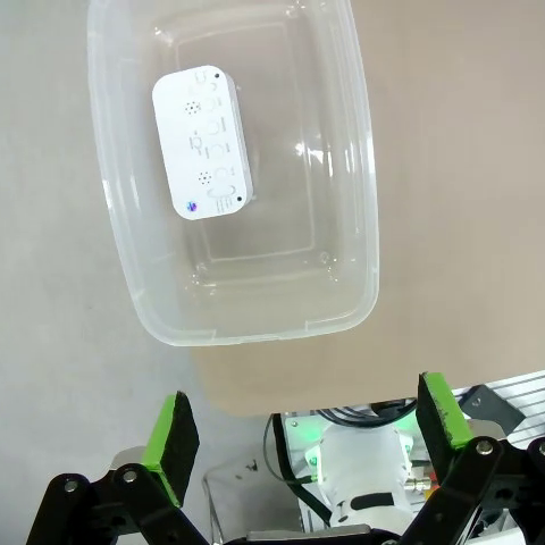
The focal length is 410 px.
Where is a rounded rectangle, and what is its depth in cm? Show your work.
Location: (201, 143)
Endpoints: (161, 149), (243, 135)
Size in pixels = sqrt((243 - 161)^2 + (149 - 135)^2) = 83 px
Physical size: about 7.5 cm
Depth = focal length * physical size / size in pixels = 410 * 7.5 / 83 = 37.0 cm
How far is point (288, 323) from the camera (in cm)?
35.6
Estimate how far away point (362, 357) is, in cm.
46.6
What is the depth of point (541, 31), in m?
0.34
